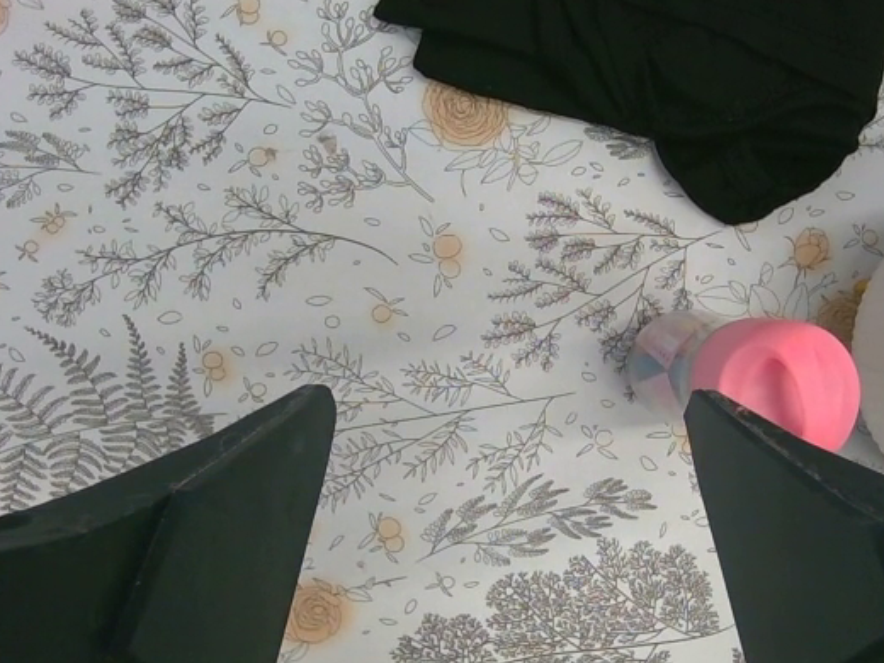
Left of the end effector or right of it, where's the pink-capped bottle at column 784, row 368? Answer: right
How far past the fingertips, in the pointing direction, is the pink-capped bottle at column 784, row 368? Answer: 25 millimeters
